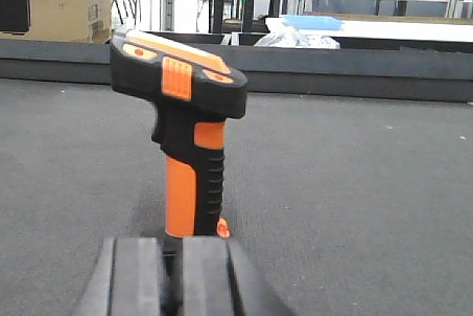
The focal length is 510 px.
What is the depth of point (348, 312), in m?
0.372
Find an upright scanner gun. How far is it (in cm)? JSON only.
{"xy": [184, 137], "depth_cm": 37.8}
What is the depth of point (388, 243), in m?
0.463
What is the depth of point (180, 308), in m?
0.089
